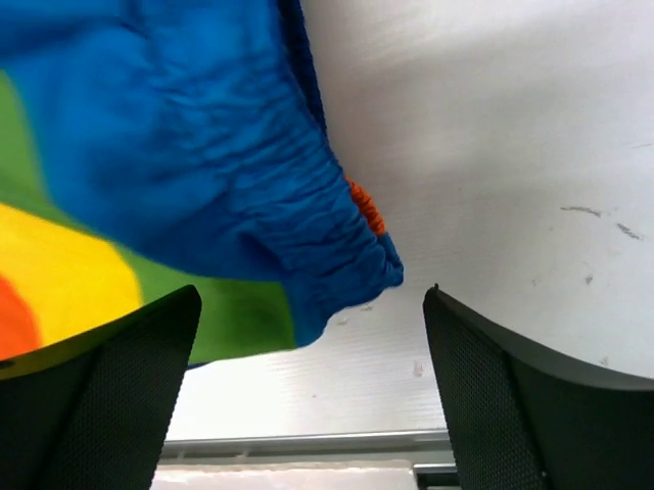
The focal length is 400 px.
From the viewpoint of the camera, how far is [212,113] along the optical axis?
13.2 cm

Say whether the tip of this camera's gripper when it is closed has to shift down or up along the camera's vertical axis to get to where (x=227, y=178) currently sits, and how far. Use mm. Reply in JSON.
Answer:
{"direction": "up", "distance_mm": 43}

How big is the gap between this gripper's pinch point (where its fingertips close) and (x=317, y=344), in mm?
78

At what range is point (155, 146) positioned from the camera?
140 mm

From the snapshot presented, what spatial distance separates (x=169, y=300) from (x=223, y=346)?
0.197 feet

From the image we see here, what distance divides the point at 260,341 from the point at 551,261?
132 millimetres

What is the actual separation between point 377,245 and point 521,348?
0.07 m

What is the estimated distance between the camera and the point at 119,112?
13.6 cm

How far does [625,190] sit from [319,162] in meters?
0.12

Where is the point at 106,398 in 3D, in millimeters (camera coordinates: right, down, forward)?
(-49, 33, 90)

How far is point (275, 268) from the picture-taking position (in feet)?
0.52

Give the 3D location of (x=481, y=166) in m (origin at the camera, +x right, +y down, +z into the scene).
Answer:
(0.060, -0.033, 0.153)

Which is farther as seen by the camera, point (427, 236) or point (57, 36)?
point (427, 236)

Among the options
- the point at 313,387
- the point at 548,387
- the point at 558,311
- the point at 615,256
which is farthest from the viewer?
the point at 313,387

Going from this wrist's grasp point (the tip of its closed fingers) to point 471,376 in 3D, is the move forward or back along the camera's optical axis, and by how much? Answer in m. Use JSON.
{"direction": "back", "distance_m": 0.045}

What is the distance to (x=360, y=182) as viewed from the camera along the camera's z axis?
6.42 inches

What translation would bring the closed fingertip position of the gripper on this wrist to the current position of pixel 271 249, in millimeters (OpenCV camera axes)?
(-14, -18, 4)

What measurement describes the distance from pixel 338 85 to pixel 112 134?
0.265ft

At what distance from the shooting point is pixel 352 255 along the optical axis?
153 mm

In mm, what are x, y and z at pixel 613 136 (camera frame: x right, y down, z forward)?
(103, -42, 140)

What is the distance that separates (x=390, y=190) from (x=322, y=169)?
0.04 meters

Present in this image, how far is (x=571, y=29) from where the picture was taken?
0.408 feet

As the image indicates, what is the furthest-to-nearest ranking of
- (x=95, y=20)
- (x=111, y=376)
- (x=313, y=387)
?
(x=313, y=387) > (x=95, y=20) > (x=111, y=376)

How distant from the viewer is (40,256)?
0.615 ft

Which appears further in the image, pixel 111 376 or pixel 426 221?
pixel 426 221

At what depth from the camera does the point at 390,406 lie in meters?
0.24

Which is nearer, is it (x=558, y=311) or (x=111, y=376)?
(x=111, y=376)
